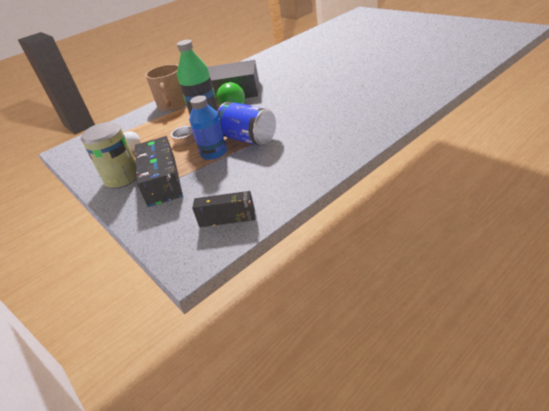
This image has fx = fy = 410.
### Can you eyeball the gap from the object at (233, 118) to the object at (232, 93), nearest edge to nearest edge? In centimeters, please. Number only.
6.0

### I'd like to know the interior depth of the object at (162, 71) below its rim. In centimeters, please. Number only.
8.6

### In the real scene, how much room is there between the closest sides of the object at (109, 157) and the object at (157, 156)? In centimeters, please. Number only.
0.7

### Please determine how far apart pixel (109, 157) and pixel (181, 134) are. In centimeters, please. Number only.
20.6

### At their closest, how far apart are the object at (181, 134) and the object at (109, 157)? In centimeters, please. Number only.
10.0

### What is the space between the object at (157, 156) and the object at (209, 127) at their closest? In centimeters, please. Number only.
5.1

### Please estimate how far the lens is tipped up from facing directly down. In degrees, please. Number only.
51

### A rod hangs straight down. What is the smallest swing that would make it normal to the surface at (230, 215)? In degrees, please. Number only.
90

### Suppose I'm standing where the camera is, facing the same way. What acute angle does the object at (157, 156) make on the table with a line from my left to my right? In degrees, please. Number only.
73

